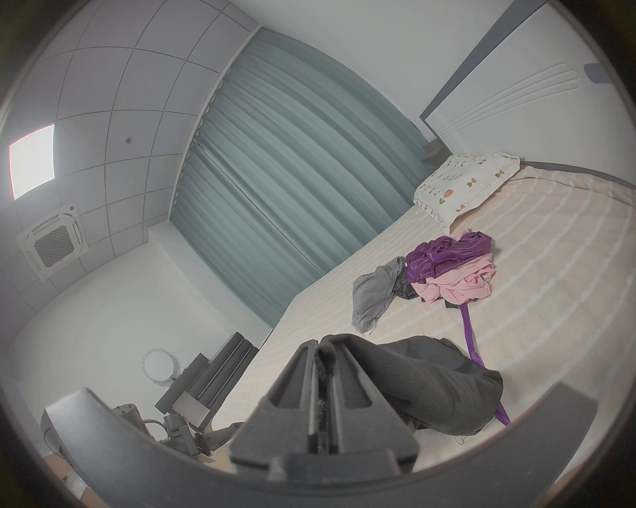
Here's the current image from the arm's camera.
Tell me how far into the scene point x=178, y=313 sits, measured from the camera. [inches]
88.0 inches
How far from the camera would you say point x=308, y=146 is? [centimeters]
146.9 centimeters
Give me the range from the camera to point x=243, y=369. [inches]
83.9 inches
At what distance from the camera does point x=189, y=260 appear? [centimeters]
253.3 centimeters
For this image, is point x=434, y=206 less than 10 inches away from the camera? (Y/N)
N
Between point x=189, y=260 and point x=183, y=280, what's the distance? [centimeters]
35.6 centimeters
